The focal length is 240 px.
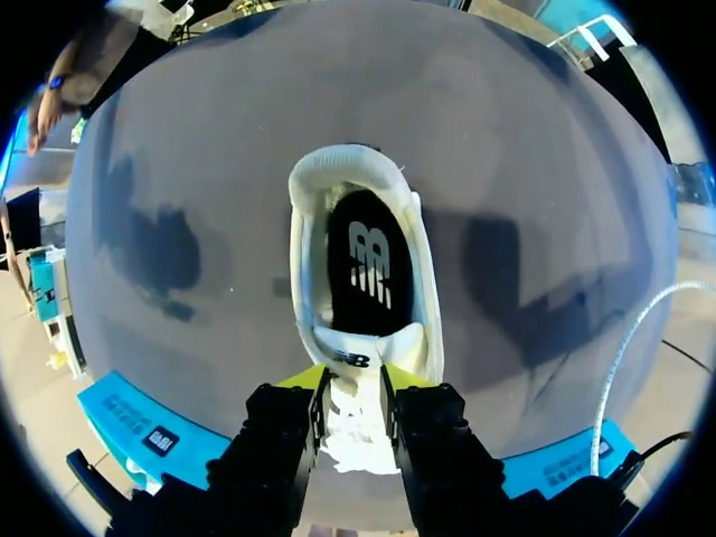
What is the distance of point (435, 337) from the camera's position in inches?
4.26

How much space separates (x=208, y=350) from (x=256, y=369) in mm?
68

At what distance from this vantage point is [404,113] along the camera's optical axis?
0.576ft

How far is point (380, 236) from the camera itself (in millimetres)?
151

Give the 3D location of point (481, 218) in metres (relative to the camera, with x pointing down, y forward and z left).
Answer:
(-0.049, 0.185, -0.111)

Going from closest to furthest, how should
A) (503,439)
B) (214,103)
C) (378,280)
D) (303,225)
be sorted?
(303,225) → (378,280) → (214,103) → (503,439)

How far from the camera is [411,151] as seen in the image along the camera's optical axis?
0.595 feet

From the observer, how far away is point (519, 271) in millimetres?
189

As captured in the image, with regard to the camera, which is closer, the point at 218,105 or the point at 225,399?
the point at 218,105

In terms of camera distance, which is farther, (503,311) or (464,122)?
(503,311)

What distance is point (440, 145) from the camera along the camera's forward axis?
178 mm

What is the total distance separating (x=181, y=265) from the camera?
0.709ft

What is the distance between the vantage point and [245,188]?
197 mm

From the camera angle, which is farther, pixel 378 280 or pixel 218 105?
pixel 218 105

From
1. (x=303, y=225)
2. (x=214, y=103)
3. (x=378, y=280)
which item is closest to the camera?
(x=303, y=225)

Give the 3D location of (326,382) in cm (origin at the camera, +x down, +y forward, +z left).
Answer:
(4.8, 9.7, 1.3)

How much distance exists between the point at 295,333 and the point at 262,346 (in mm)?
43

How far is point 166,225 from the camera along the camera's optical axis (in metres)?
0.210

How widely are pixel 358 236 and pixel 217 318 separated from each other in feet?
0.591

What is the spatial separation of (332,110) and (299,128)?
3.5 cm

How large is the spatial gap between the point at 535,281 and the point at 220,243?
31.8cm

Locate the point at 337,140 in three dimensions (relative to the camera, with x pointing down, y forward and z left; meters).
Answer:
(-0.117, 0.185, 0.017)

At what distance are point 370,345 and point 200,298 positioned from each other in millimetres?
210
